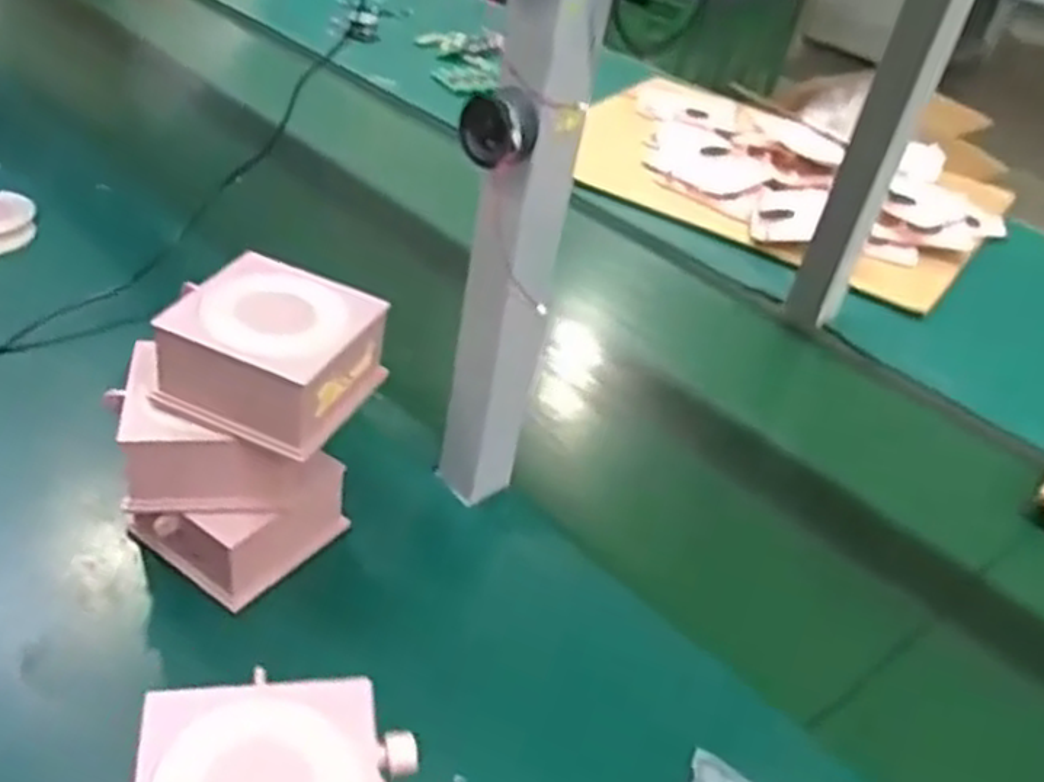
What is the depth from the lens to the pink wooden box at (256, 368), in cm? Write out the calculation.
Opposite edges: (162, 311), (371, 392)
Real size across the line of sight ≈ 13.5 cm
Apparent size = √((371 − 162)² + (392 − 311)²) = 224 px
Focal length ≈ 990 px
Depth = focal length × real size ÷ apparent size = 990 × 13.5 ÷ 224 = 59.7 cm
